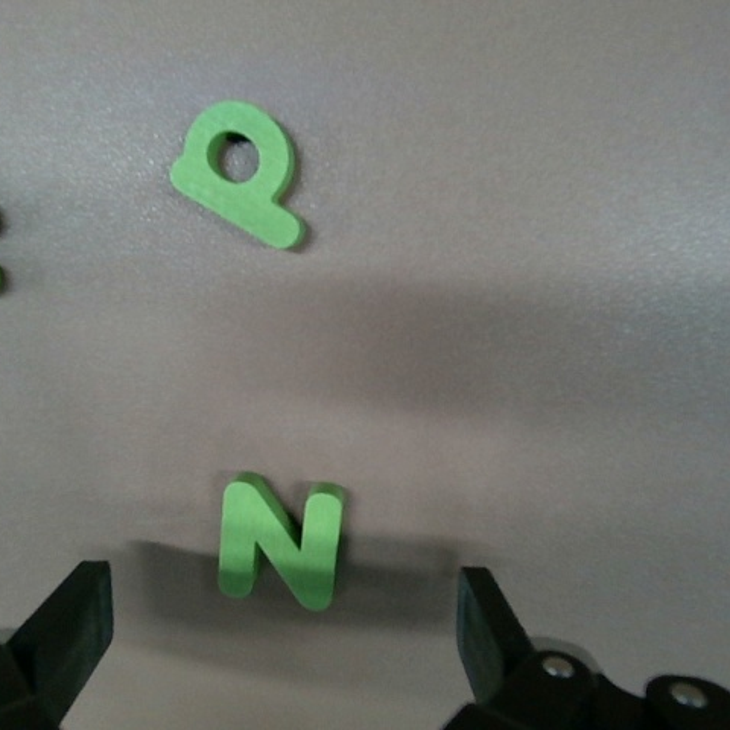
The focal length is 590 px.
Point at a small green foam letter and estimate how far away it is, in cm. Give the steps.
Position in the image: (259, 525)
Edges: (222, 534), (336, 549)
Apparent size = sqrt((336 - 222)**2 + (549 - 534)**2) = 115 px
Real size ~ 2.9 cm
Distance = focal length * real size / apparent size = 590 * 2.9 / 115 = 14.9 cm
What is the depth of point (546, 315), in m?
0.138
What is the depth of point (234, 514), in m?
0.147
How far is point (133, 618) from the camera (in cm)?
16.3
